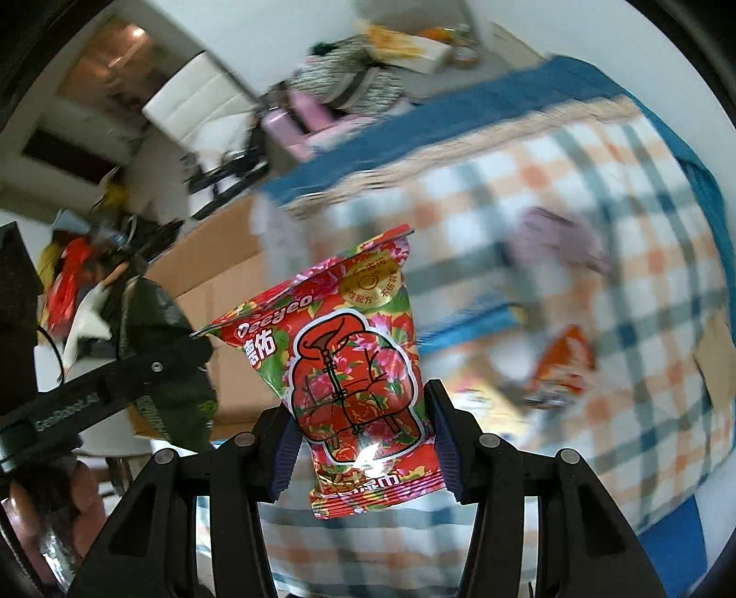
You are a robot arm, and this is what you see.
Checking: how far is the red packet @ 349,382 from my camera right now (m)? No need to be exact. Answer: 0.10 m, roughly.
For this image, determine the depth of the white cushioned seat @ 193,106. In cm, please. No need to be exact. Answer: 80 cm.
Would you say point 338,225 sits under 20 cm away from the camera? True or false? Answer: False
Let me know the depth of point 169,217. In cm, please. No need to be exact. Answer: Close to 179 cm.
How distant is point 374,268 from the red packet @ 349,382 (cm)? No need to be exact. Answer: Looks like 4 cm.
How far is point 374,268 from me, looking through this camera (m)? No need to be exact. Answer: I'd estimate 0.10 m.
